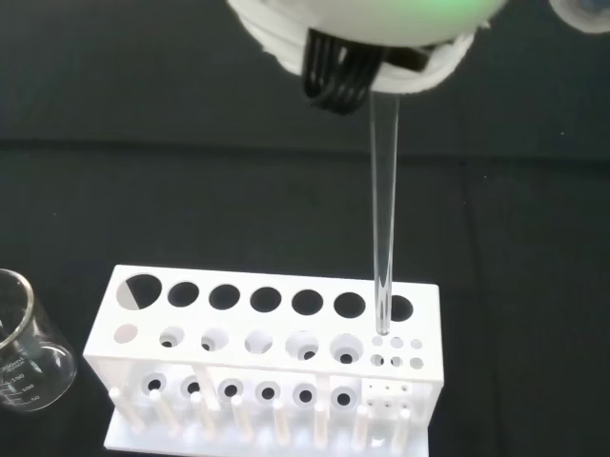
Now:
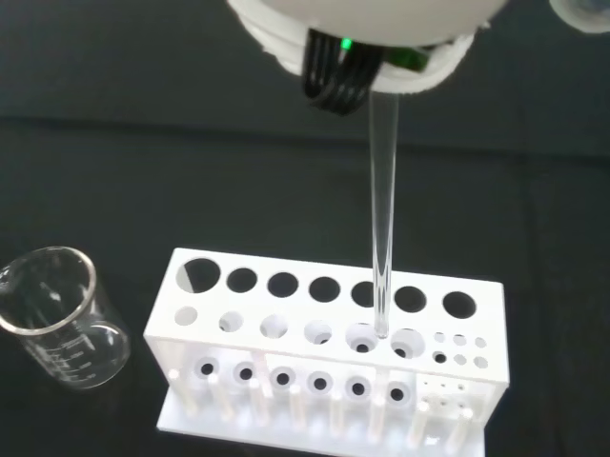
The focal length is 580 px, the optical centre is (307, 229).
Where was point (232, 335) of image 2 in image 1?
[172, 350]
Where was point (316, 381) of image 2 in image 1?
[265, 390]
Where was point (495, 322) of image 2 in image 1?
[430, 323]
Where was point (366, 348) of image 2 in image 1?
[312, 355]
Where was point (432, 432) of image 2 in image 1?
[377, 434]
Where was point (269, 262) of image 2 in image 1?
[211, 275]
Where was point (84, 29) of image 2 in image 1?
[27, 47]
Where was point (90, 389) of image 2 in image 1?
[36, 411]
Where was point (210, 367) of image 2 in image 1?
[157, 382]
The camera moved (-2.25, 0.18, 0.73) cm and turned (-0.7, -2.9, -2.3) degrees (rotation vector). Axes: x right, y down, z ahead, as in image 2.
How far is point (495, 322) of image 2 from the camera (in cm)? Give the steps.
In image 1: (430, 323)
Lens distortion: small
Without the rotation = (430, 323) rotated by (0.7, 2.9, 2.3) degrees = (457, 322)
Disparity in x = 457 - 495 = -38 px
Pixels from centre = 457 - 307 = 150 px
Depth = (focal length * move right - pixels from centre * move ahead) / disparity = (580 * (-2.25) - 150 * 0.73) / (-38) = (-1305 - 109.5) / (-38) = -1414.5 / (-38) = 37.2 cm
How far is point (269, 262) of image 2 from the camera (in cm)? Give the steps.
In image 1: (211, 275)
Lens distortion: small
Without the rotation = (211, 275) rotated by (0.7, 2.9, 2.3) degrees = (239, 264)
Disparity in x = 239 - 269 = -30 px
Pixels from centre = 239 - 307 = -68 px
Depth = (focal length * move right - pixels from centre * move ahead) / disparity = (580 * (-2.25) - (-68) * 0.73) / (-30) = (-1305 - (-49.64)) / (-30) = -1255.36 / (-30) = 41.8 cm
